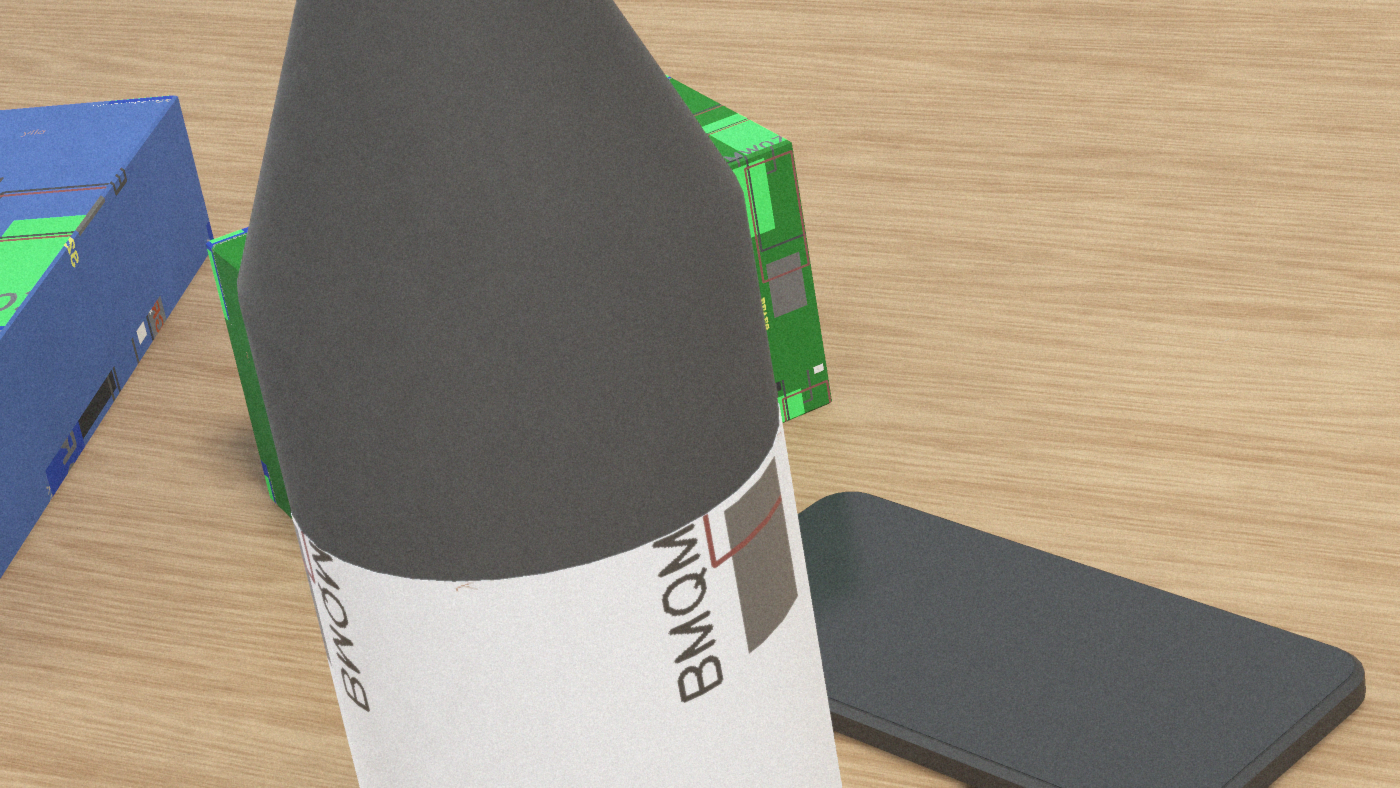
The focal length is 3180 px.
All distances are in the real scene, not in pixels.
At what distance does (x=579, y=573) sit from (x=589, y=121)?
65mm

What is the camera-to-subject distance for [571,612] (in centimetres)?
45.6

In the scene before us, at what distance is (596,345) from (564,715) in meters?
0.06

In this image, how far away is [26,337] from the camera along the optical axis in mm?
811

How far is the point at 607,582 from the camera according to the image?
45.5 centimetres

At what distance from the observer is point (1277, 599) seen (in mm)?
691

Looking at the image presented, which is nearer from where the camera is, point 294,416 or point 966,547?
point 294,416

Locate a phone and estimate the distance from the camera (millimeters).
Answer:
(1051, 662), 668 millimeters

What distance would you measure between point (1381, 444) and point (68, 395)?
0.34 m

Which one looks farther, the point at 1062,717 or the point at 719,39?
the point at 719,39

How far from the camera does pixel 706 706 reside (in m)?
0.47

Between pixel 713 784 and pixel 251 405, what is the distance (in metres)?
0.33

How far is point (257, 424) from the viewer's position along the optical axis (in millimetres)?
787

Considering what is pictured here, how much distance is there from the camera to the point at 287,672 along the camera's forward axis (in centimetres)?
72.8

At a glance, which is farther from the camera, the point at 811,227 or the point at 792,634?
the point at 811,227

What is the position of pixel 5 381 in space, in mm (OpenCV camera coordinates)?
(-174, -3, 797)

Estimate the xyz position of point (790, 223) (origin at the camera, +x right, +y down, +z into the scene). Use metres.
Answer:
(0.022, -0.042, 0.775)

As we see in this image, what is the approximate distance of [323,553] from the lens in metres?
0.47
